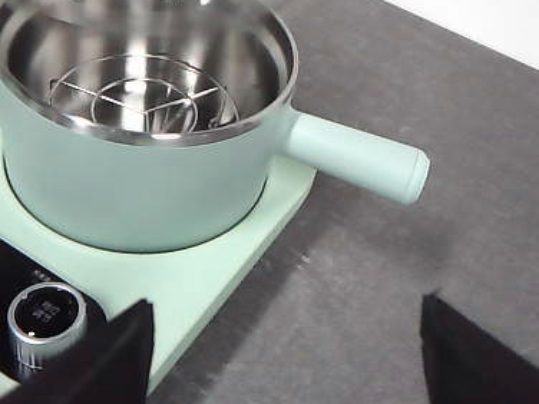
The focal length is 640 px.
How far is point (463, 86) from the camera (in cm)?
62.8
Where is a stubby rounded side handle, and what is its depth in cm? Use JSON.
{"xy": [384, 166], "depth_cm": 33.9}
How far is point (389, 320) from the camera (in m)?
0.414
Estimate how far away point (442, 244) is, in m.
0.471
